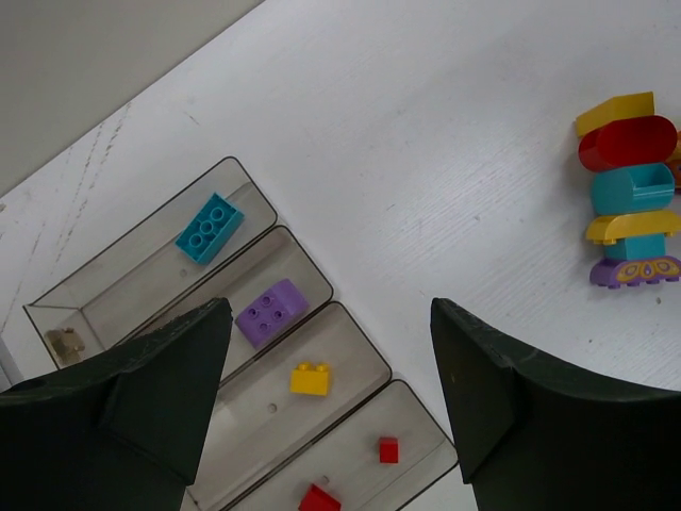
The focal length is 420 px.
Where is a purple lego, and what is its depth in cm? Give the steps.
Position in the image: (282, 303)
Endpoints: (245, 335), (298, 291)
Size in the image = √((298 − 245)² + (335 − 291)²) = 69 px
True size ≈ 5.9 cm
Depth = focal length × true size ÷ size in the image = 420 × 5.9 ÷ 69 = 35.9 cm
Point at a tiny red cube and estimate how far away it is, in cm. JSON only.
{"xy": [388, 447], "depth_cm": 35.0}
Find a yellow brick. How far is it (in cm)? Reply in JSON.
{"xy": [632, 105], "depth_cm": 33.3}
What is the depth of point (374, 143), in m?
0.42
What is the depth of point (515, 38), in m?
0.42
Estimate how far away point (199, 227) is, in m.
0.41
